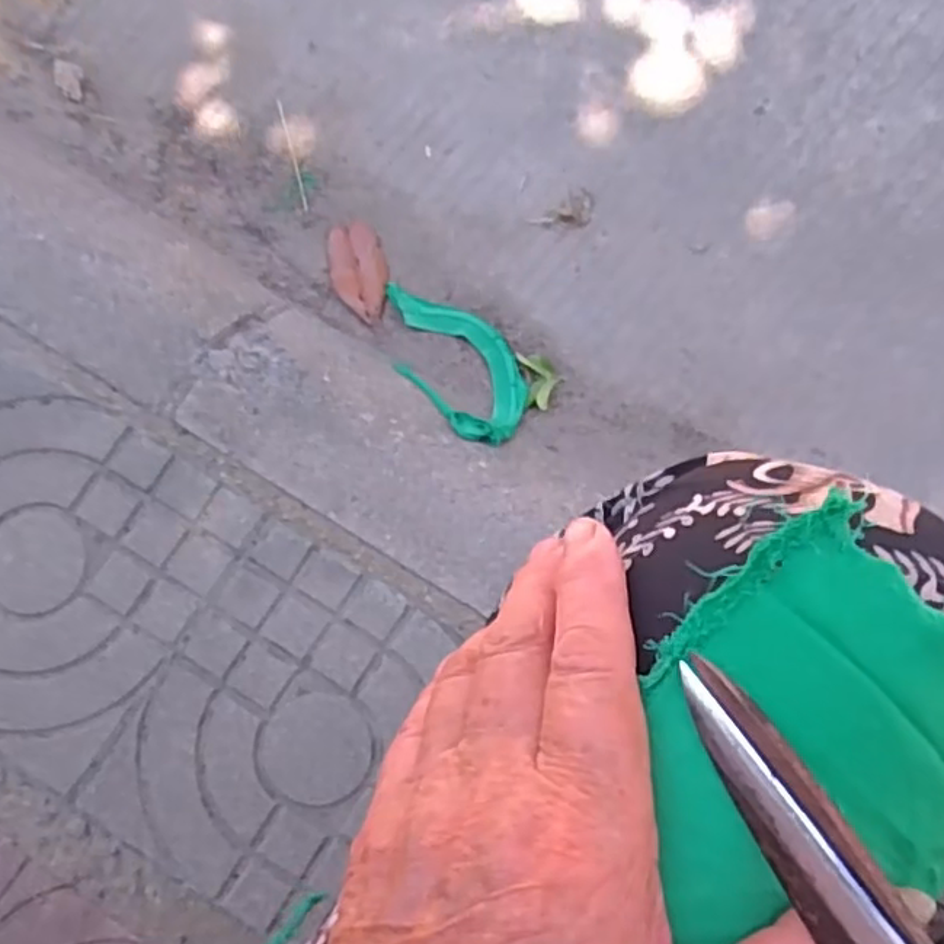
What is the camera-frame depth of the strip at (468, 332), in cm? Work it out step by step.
Edge pixels: (387, 285), (519, 425)
True size parallel to the image plane ≈ 18.7 cm
Apparent size = √((519 − 387)² + (425 − 285)²) = 192 px
Focal length ≈ 830 px
Depth = focal length × true size ÷ apparent size = 830 × 18.7 ÷ 192 = 80.8 cm
